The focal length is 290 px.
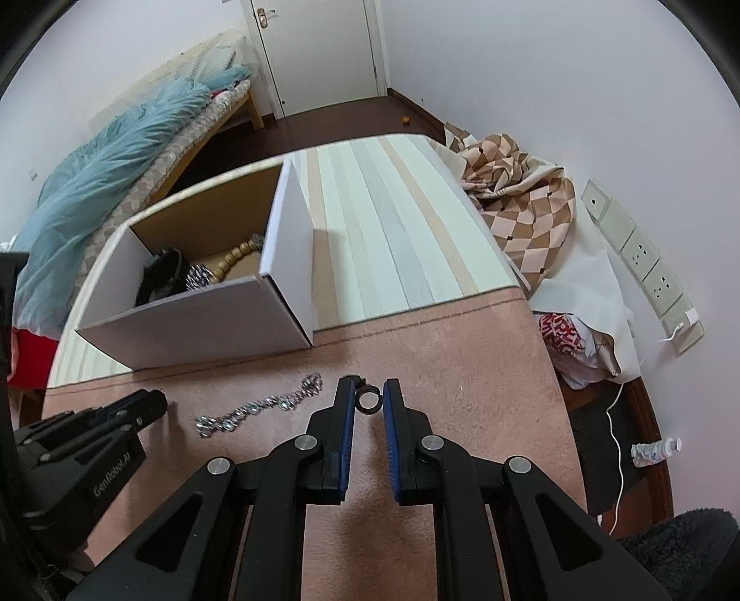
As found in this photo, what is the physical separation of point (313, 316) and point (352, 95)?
2.41 metres

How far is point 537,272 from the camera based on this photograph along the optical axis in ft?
1.68

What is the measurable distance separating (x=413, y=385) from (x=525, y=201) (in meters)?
0.62

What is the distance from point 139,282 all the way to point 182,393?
128 millimetres

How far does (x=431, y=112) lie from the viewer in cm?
128.3

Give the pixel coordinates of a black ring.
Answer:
(369, 401)

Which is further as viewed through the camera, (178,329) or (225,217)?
(225,217)

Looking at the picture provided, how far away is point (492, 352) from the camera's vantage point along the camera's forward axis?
0.525 feet

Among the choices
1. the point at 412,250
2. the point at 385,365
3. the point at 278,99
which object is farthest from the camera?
the point at 278,99

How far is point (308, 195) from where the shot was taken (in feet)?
0.91

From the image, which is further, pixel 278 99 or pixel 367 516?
pixel 278 99

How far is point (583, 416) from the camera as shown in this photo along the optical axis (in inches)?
18.76

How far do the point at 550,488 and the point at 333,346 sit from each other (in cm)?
14.4

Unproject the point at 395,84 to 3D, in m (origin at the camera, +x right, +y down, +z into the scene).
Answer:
(0.210, -1.743, 1.639)

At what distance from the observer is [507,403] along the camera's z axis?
142 millimetres

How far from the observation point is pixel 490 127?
2.677 ft

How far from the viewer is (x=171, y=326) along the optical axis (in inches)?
5.46

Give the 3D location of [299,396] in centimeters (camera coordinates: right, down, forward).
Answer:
(-4.0, 4.9, 16.0)
